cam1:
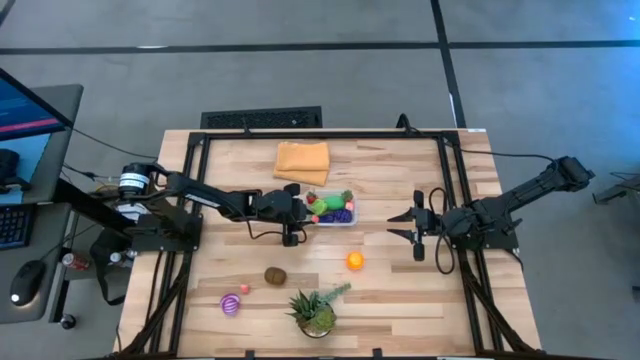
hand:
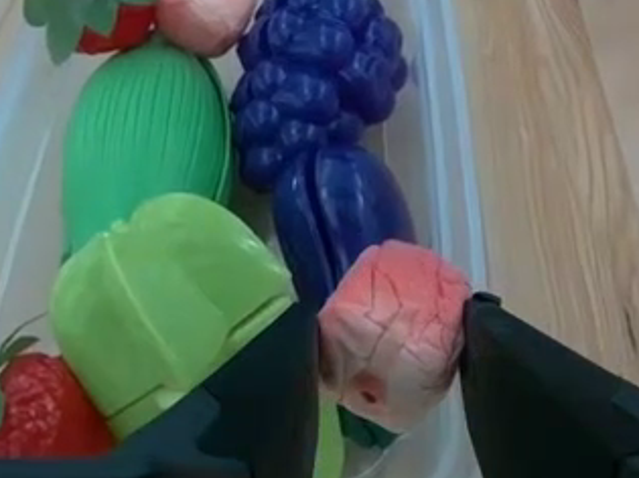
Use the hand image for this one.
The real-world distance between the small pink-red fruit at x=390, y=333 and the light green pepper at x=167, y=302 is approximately 49 mm.
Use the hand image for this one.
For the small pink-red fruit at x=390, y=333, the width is 22 mm.
